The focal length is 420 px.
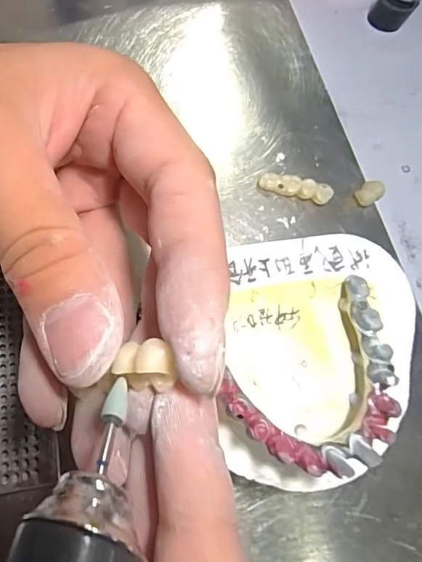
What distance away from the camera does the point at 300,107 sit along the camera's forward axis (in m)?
0.217

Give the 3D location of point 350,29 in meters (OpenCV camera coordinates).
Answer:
(0.078, -0.146, 0.238)

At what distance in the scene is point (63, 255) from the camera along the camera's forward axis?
9.0 centimetres

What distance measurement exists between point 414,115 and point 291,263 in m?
0.138

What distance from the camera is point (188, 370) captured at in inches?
3.21

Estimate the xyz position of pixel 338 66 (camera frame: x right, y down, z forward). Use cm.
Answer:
(6.7, -11.9, 23.0)

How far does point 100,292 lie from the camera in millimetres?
92

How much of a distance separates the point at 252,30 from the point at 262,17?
1.4cm

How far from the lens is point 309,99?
0.220m

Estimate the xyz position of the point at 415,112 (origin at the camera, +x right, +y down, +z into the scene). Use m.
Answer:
(0.100, -0.089, 0.230)

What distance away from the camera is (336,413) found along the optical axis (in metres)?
0.142

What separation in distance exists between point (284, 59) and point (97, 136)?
6.15 inches

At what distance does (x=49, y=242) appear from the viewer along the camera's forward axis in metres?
0.089

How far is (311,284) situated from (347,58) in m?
0.159

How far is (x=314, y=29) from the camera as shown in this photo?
0.235 meters

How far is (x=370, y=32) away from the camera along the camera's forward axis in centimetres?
23.9

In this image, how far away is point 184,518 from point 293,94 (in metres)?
0.197

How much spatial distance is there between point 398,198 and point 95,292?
0.172 metres
